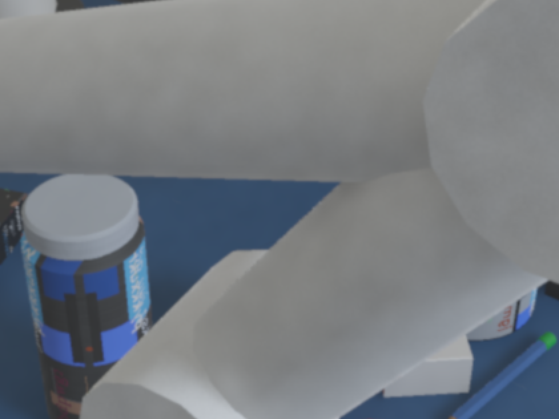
The distance between the lens and the jar at pixel (83, 285) is 53.9 cm.
The scene depth at the pencil at pixel (499, 382) is 64.0 cm.
Between the spot at pixel (534, 298) and the spot at pixel (76, 202), the nearer to the camera turns out to be the spot at pixel (76, 202).
From the pencil at pixel (499, 382) to the jar at pixel (83, 285) it is 25.0 cm.
Of the spot at pixel (209, 387) and the spot at pixel (462, 8), the one farther from the camera is the spot at pixel (209, 387).
The camera is separated from the spot at pixel (399, 391) by 63.9 cm.
The depth of the spot at pixel (67, 390) is 58.6 cm.
